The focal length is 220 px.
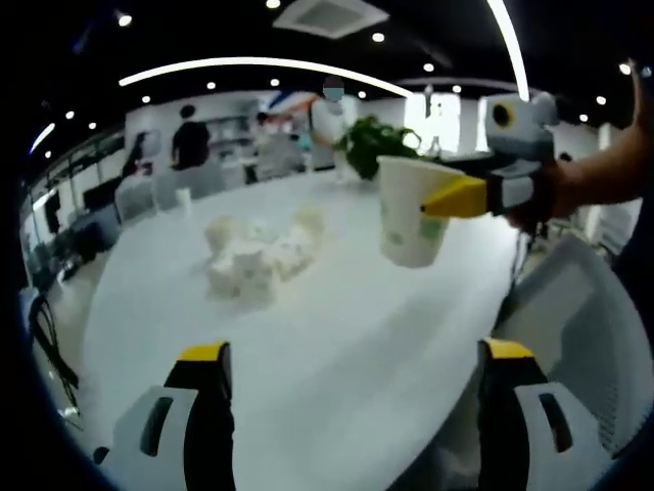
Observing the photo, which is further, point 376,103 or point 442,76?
point 376,103

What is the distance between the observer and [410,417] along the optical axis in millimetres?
155

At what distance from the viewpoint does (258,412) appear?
155mm

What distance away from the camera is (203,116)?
129.26 inches

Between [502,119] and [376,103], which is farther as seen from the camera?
[376,103]

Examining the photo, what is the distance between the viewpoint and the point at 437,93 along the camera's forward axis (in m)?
4.193

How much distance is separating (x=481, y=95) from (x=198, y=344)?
6.120 meters

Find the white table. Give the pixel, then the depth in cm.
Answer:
(337,337), 25.1 cm

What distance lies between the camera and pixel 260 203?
75.7 cm

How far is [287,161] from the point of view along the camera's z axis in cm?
244.3

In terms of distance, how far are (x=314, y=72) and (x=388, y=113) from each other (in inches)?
96.19

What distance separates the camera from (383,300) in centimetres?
31.0

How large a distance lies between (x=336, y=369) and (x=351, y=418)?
60 mm

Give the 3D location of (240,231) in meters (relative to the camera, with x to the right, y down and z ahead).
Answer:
(-0.202, -0.036, 0.374)

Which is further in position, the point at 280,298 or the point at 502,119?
the point at 280,298

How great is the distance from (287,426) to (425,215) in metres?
0.215

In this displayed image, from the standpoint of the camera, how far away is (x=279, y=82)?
162.05 inches

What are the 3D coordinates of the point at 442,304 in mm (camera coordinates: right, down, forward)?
(142, 80, 298)

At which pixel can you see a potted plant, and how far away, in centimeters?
(373,148), 73.3 centimeters
